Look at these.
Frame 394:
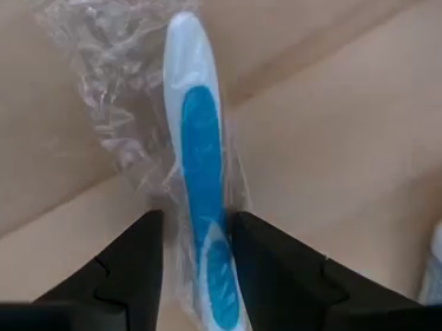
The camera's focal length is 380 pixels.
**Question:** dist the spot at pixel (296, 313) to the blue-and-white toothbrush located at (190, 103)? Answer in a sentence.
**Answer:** Measured point to point, the spot at pixel (296, 313) and the blue-and-white toothbrush located at (190, 103) are 2.0 inches apart.

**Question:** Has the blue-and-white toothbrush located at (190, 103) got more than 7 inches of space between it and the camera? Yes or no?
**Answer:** No.

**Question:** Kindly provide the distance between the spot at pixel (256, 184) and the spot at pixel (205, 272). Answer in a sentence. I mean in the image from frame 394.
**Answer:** The real-world distance between the spot at pixel (256, 184) and the spot at pixel (205, 272) is approximately 1.2 inches.

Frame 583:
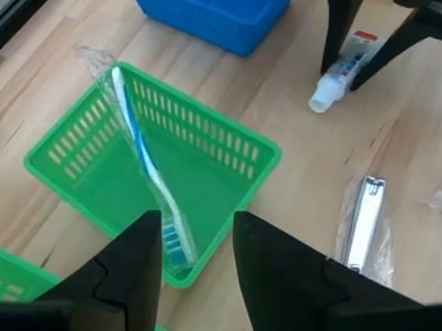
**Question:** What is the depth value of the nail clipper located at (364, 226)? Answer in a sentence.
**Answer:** Relative to the camera, the nail clipper located at (364, 226) sits at a depth of 11.2 inches.

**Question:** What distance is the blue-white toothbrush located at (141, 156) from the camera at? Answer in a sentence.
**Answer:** Relative to the camera, the blue-white toothbrush located at (141, 156) sits at a depth of 10.9 inches.

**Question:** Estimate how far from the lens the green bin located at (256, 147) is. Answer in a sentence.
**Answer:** The image puts the green bin located at (256, 147) at a depth of 10.5 inches.

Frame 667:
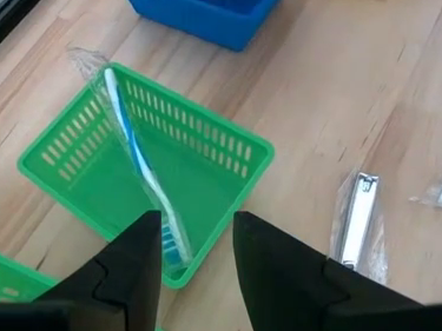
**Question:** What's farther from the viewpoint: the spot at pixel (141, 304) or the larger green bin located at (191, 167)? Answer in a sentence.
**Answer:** Comparing how far the spot at pixel (141, 304) and the larger green bin located at (191, 167) are from the camera, the farther is the larger green bin located at (191, 167).

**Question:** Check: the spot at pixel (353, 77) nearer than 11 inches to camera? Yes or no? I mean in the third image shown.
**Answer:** No.

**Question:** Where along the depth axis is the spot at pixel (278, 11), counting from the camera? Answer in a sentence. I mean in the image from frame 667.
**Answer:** Seen from the camera, the spot at pixel (278, 11) lies at a depth of 15.2 inches.

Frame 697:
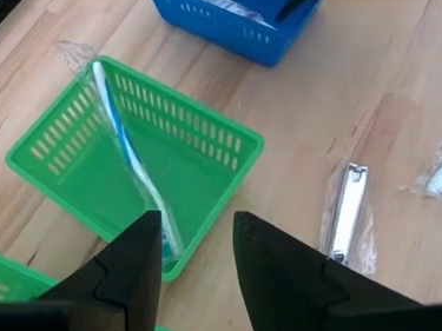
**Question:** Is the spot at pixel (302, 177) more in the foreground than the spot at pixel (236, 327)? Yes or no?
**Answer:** No.

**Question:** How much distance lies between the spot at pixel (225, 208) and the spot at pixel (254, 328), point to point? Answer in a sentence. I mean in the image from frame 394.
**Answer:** The distance of the spot at pixel (225, 208) from the spot at pixel (254, 328) is about 1.3 inches.

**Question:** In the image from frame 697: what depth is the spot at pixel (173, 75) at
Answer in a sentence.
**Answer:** The spot at pixel (173, 75) appears at a camera distance of 13.8 inches.

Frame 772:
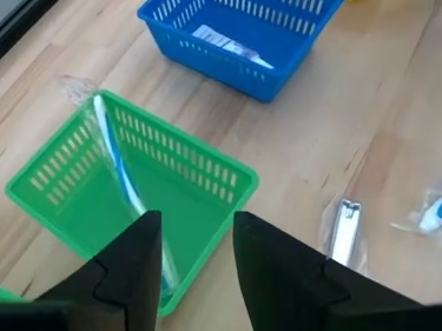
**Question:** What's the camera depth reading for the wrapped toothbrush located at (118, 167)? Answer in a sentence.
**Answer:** The z-distance from the camera to the wrapped toothbrush located at (118, 167) is 11.0 inches.

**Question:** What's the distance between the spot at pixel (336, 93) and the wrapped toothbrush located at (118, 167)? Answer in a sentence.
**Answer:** The distance from the spot at pixel (336, 93) to the wrapped toothbrush located at (118, 167) is 8.3 inches.

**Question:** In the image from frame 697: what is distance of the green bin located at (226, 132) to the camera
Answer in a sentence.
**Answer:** The green bin located at (226, 132) sits 10.5 inches from the camera.

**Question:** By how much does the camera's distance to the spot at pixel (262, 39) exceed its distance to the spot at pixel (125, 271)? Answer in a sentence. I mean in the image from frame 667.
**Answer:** How much farther the spot at pixel (262, 39) is than the spot at pixel (125, 271) from the camera: 11.9 inches.

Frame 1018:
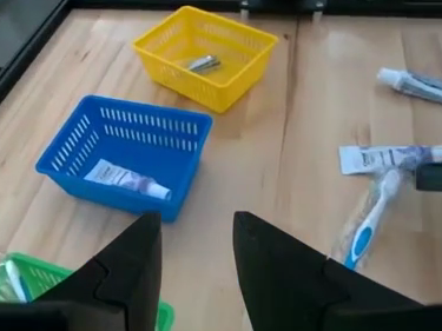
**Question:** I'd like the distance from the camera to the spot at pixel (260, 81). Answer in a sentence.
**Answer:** Seen from the camera, the spot at pixel (260, 81) lies at a depth of 20.0 inches.

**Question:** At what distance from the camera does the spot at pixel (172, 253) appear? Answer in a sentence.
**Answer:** Along the camera's viewing axis, the spot at pixel (172, 253) is 14.1 inches out.

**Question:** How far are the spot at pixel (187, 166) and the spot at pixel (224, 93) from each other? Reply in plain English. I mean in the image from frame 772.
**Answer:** Straight-line distance, the spot at pixel (187, 166) to the spot at pixel (224, 93): 4.0 inches.

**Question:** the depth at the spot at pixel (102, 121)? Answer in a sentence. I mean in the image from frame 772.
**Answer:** Relative to the camera, the spot at pixel (102, 121) sits at a depth of 11.3 inches.

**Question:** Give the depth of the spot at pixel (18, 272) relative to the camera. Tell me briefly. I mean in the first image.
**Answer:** The depth of the spot at pixel (18, 272) is 4.3 inches.

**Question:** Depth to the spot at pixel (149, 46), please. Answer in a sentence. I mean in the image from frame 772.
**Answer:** Along the camera's viewing axis, the spot at pixel (149, 46) is 15.7 inches out.

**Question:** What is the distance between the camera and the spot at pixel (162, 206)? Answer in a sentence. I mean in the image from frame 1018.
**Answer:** The distance from the camera to the spot at pixel (162, 206) comes out to 13.7 inches.

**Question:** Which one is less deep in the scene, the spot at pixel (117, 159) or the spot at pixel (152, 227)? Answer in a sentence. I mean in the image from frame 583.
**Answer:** Comparing how far the spot at pixel (117, 159) and the spot at pixel (152, 227) are from the camera, the nearer is the spot at pixel (152, 227).

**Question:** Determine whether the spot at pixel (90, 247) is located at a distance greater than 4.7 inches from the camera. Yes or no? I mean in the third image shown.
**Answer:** Yes.

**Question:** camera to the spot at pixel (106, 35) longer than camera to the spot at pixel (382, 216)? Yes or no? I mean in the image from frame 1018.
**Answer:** Yes.

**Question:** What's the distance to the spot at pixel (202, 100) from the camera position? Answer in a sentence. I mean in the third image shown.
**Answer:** From where the picture was taken, the spot at pixel (202, 100) is about 13.5 inches away.

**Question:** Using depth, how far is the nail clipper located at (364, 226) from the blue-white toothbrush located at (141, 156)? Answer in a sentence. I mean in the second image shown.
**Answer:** The distance of the nail clipper located at (364, 226) from the blue-white toothbrush located at (141, 156) is about 6.5 inches.

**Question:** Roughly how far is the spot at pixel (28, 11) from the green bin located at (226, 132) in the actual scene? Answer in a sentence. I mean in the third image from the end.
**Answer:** distance from the spot at pixel (28, 11) to the green bin located at (226, 132) is roughly 11.3 inches

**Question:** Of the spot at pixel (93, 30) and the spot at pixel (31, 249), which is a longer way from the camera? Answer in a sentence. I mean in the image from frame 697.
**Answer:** Ranking the spot at pixel (93, 30) and the spot at pixel (31, 249) by depth, the farther comes out as the spot at pixel (93, 30).

